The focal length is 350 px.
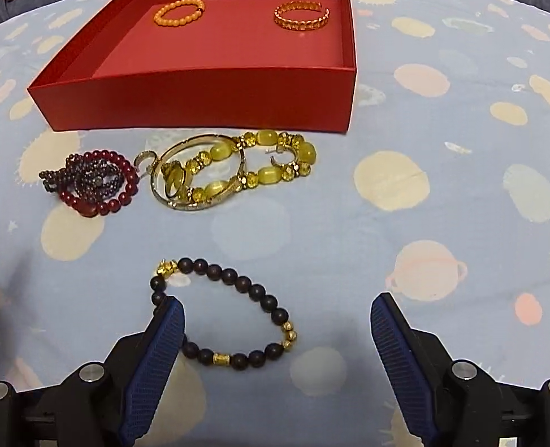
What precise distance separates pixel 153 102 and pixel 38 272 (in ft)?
0.436

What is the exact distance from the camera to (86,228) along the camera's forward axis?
0.195 m

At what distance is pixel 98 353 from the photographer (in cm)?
15.3

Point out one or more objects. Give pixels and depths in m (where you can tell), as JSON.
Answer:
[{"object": "orange bead bracelet", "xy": [180, 11]}, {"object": "gold chain bangle", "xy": [302, 14]}, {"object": "red tray", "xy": [192, 100], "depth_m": 0.210}, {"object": "dark red bead bracelet", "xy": [92, 183]}]

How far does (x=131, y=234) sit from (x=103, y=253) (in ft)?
0.067

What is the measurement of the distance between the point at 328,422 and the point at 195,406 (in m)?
0.059

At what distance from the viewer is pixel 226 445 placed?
0.130 metres

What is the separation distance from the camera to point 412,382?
78mm

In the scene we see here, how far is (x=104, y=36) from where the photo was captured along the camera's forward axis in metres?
0.288

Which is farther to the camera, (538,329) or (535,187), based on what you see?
(535,187)

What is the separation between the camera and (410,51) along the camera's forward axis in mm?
279

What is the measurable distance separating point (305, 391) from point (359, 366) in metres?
0.027

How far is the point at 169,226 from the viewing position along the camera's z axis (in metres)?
0.193

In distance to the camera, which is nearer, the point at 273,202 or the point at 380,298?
the point at 380,298

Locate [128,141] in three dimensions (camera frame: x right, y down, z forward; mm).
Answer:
(-105, -58, 231)

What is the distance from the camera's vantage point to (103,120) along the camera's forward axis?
0.233 m

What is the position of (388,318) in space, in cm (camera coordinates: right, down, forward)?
(3.5, 3.0, 10.2)

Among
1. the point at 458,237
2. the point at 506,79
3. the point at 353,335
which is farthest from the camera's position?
the point at 506,79
